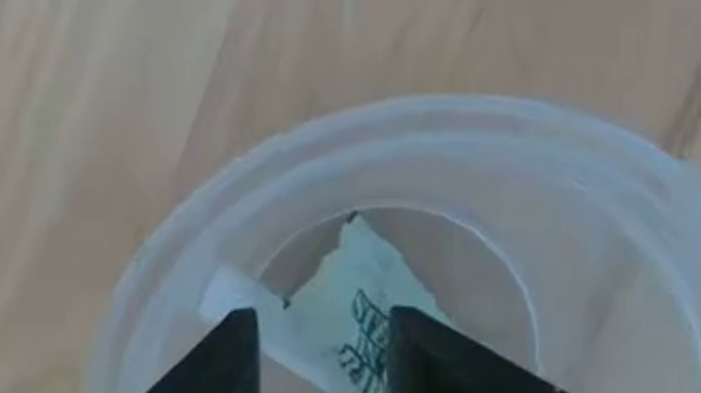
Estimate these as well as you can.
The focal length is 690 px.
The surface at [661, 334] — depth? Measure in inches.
6.0 in
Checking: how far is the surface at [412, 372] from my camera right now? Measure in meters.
0.093 m
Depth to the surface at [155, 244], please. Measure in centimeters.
13.9 cm
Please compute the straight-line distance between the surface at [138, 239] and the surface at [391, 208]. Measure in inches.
2.1 in
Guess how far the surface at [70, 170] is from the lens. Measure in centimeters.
13.6 cm
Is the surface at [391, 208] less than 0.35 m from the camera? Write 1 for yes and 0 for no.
1
